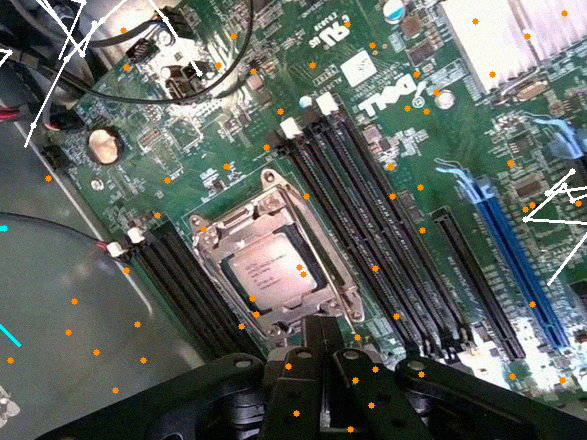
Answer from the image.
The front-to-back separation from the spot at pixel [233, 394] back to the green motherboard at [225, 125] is 10.4cm.
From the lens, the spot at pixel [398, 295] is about 20.5cm away.
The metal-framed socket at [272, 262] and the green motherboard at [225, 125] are 8.0cm apart.
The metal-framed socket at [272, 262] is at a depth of 21.4cm.
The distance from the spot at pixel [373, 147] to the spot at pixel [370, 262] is 6.2cm.
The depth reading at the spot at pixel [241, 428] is 10.1cm.
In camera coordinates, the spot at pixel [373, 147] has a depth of 18.6cm.
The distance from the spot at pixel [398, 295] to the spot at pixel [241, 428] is 12.7cm.
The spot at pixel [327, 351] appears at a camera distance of 12.2cm.
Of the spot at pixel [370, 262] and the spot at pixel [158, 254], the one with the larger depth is the spot at pixel [158, 254].
